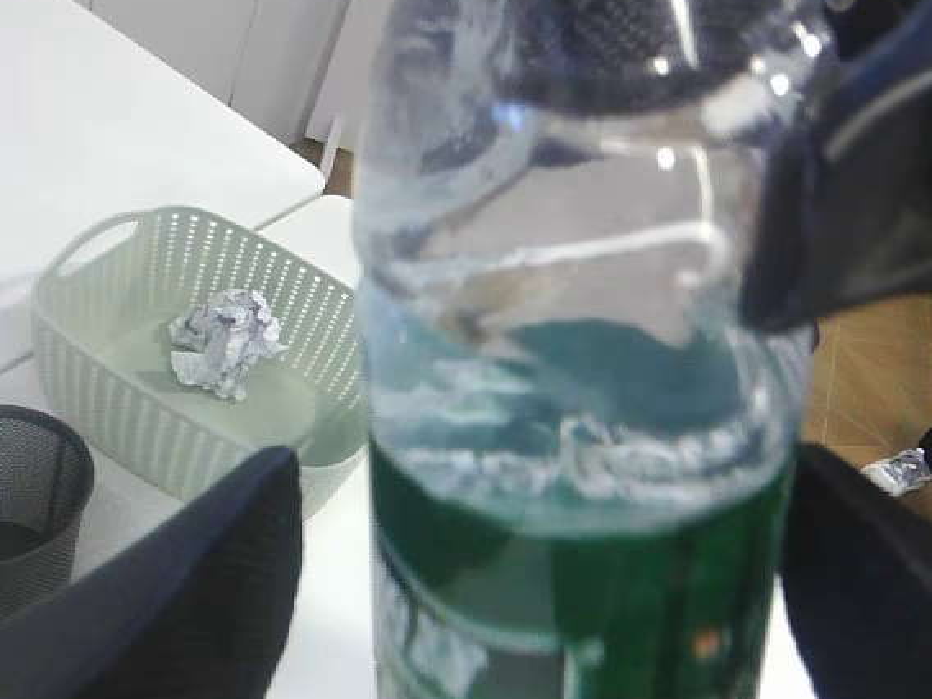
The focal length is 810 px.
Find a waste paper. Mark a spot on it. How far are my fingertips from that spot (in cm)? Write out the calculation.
Where the fingertips would meet: pixel (541, 502), depth ≈ 12.0 cm
Waste paper: pixel (225, 342), depth ≈ 53.4 cm
Forward = object depth − fingertip depth = 53.4 − 12.0 = 41.4 cm
Right of the fingertips ≈ -20.0 cm
Down from the fingertips ≈ 0.3 cm
Total distance = √(forward² + right² + down²) = √(41.4² + (-20.0)² + 0.3²) = 46.0 cm
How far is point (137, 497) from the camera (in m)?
0.49
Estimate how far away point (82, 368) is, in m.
0.44
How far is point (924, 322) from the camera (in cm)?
369.4
